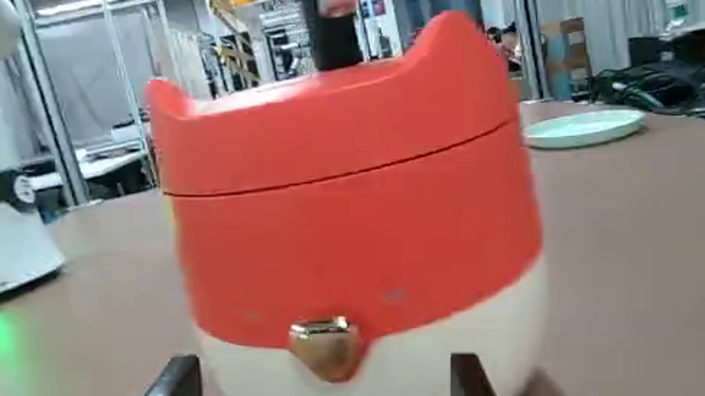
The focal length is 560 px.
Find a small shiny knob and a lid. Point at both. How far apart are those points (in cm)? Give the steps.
Small shiny knob: at (327, 346), depth ≈ 20.2 cm
Lid: at (373, 114), depth ≈ 19.2 cm
Difference across the image ≈ 8.4 cm
Depth difference = 20.2 − 19.2 = 1.0 cm
Straight-line distance = √(difference across the image² + depth difference²) = √(8.4² + 1.0²) = 8.5 cm
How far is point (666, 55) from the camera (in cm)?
113.8
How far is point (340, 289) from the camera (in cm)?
20.3
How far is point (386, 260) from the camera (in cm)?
20.1
